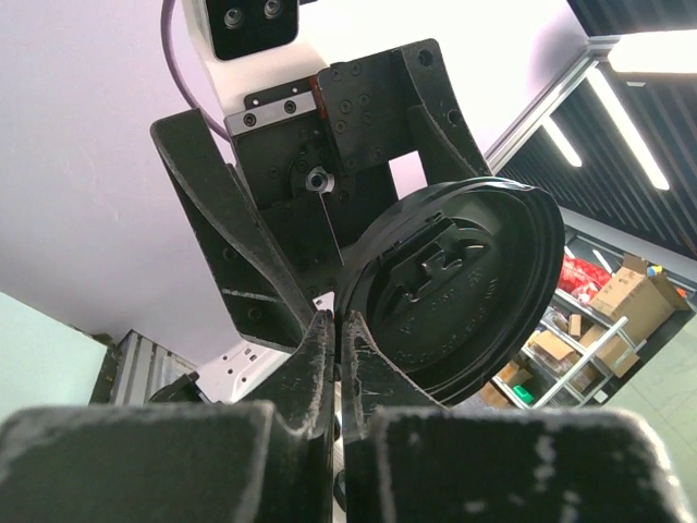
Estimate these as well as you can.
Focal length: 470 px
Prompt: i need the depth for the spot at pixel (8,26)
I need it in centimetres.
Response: Estimated at 60.1 cm.

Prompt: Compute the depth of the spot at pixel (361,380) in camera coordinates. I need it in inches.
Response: It's roughly 3.4 in from the lens.

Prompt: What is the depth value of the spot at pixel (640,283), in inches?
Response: Estimated at 150.6 in.

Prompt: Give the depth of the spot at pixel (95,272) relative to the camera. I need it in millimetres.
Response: I'd say 753 mm.

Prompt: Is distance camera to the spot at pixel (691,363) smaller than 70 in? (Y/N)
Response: N

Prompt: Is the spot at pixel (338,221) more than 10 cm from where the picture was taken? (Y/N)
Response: Y

